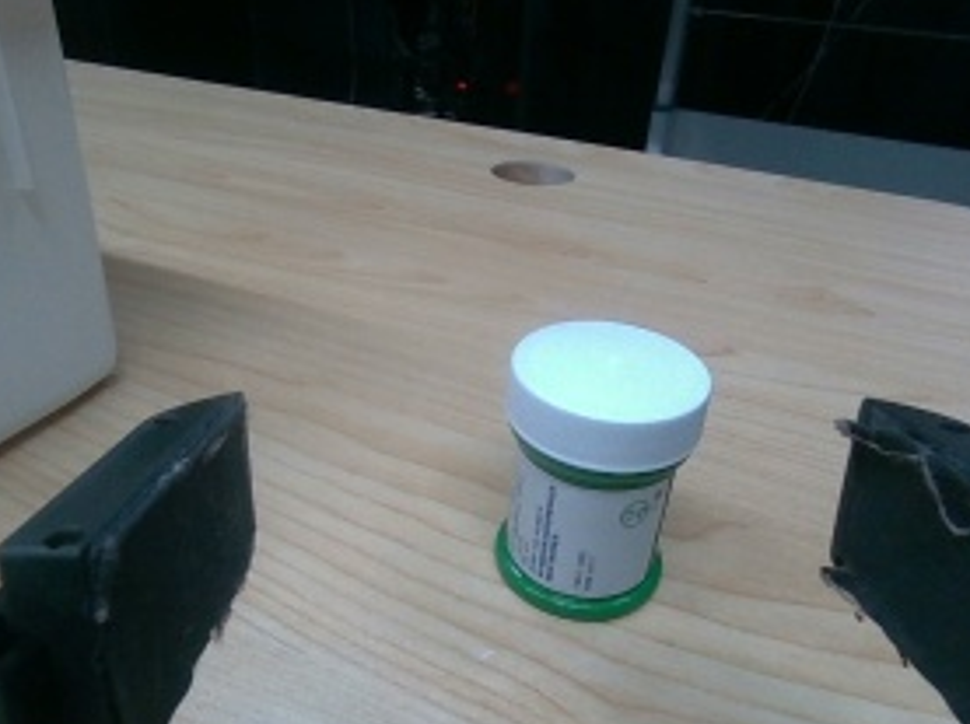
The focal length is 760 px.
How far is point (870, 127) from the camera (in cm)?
152.2
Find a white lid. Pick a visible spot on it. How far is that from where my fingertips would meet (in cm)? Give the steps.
Where the fingertips would meet: at (528, 449), depth ≈ 11.2 cm
White lid: at (611, 382), depth ≈ 14.9 cm
Ahead = object depth - fingertip depth = 14.9 - 11.2 = 3.7 cm
Right of the fingertips ≈ 1.9 cm
Down from the fingertips ≈ -1.1 cm
Total distance = sqrt(ahead^2 + right^2 + down^2) = sqrt(3.7^2 + 1.9^2 + (-1.1)^2) = 4.3 cm
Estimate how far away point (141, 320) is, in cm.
27.6
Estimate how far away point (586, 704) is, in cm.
15.2
